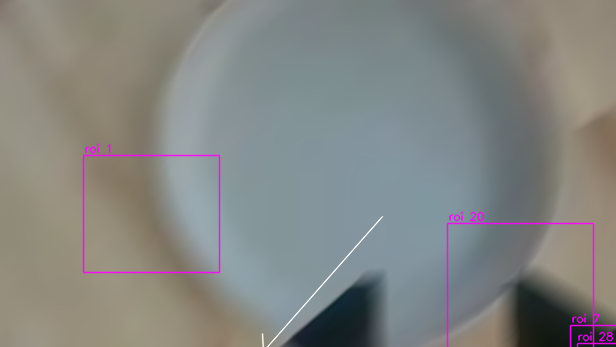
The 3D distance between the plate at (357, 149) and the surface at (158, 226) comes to 11.7 cm.
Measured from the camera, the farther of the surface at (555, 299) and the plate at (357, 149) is the plate at (357, 149).
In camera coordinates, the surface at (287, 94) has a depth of 29.1 cm.
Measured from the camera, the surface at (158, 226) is 32.7 cm away.
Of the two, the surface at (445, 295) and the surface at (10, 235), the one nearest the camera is the surface at (445, 295).
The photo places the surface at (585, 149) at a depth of 26.1 cm.
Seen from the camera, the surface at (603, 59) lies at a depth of 25.1 cm.
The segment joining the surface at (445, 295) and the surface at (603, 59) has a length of 13.8 cm.
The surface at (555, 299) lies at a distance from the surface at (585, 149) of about 19.7 cm.
